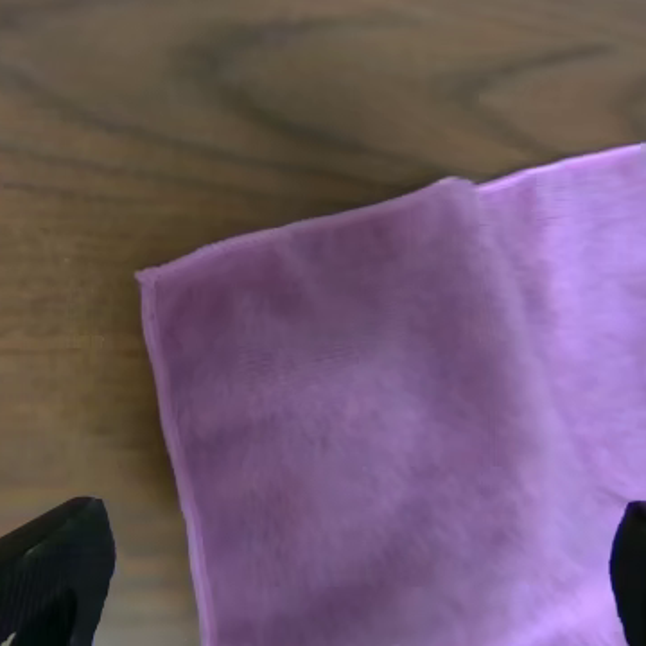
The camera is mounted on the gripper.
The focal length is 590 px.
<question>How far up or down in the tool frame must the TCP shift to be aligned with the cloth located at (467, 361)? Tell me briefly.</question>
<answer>You'd move 4 cm down.</answer>
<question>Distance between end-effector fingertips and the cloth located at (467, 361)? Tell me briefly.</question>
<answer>14 cm in a straight line.</answer>
